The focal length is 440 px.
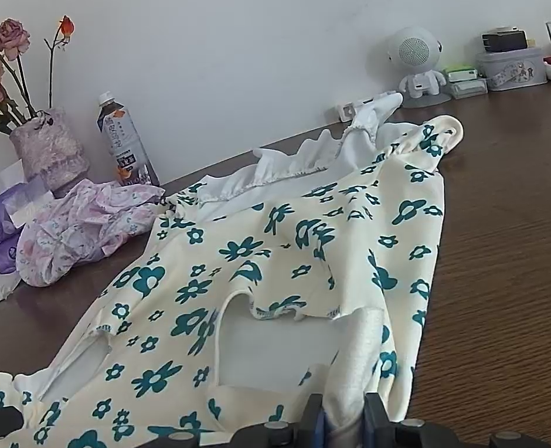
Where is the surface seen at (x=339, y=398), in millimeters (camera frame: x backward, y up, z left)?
(-117, -50, -18)

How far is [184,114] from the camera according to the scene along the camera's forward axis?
0.80 m

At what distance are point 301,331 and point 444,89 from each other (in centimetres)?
60.3

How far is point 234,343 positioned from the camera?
20.9 cm

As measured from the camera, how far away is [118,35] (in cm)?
74.9

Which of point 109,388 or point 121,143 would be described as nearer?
point 109,388

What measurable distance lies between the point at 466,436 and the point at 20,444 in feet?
0.76

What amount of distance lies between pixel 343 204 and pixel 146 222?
31.6 centimetres

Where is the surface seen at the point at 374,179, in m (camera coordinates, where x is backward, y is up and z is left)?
(-0.351, 0.038, -0.080)

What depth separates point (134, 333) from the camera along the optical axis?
269 mm

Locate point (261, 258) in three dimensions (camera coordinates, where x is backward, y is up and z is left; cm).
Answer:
(-28.2, -2.2, 0.9)

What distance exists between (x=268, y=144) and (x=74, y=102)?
1.361 ft

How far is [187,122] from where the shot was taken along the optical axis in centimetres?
80.2

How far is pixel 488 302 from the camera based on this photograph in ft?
0.64

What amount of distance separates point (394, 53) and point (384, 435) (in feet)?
2.21

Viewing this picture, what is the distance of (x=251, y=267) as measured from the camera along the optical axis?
0.887 ft

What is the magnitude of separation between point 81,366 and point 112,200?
1.182ft

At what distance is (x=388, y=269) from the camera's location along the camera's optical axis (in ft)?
0.76

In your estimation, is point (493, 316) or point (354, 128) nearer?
point (493, 316)

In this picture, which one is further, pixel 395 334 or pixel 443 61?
pixel 443 61

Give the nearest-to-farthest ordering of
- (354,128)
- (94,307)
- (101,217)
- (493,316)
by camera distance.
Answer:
(493,316) < (94,307) < (354,128) < (101,217)

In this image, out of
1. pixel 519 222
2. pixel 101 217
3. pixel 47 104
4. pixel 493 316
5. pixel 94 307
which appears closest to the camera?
pixel 493 316

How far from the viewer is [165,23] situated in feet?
2.40
